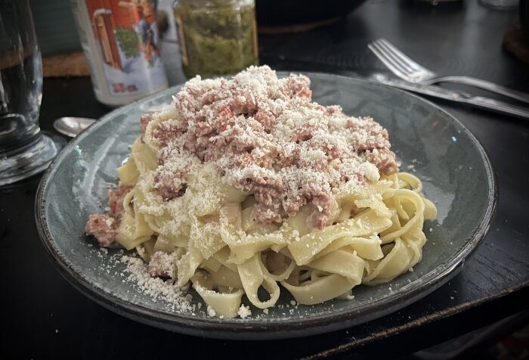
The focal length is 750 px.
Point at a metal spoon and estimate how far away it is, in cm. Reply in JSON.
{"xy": [72, 125], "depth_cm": 54.5}
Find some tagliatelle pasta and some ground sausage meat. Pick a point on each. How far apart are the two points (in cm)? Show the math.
Tagliatelle pasta: at (271, 206), depth ≈ 37.5 cm
Ground sausage meat: at (270, 143), depth ≈ 38.5 cm
Gap across the image ≈ 3.2 cm
Depth gap = 38.5 - 37.5 = 1.0 cm
Distance = √(gap across the image² + depth gap²) = √(3.2² + 1.0²) = 3.4 cm
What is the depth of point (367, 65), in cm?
65.6
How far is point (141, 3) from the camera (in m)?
0.54
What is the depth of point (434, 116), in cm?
45.7
